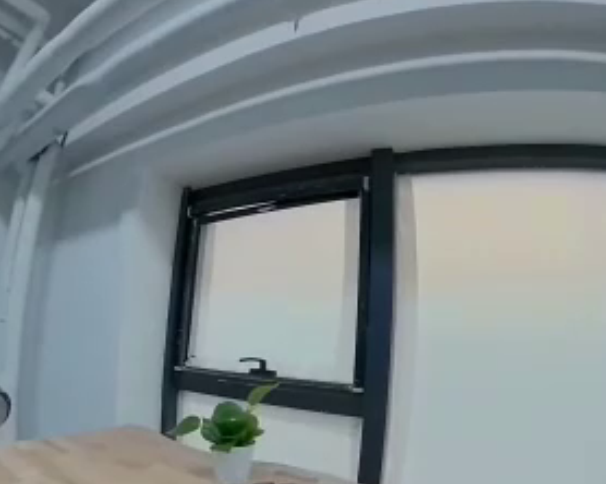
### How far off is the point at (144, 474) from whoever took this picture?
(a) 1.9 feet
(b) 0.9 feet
(a) 1.9 feet

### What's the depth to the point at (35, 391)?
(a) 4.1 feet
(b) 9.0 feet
(a) 4.1 feet

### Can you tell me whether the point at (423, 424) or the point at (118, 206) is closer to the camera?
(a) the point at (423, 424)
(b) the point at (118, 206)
(a) the point at (423, 424)

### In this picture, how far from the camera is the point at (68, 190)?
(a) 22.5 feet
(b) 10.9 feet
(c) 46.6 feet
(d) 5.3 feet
(d) 5.3 feet

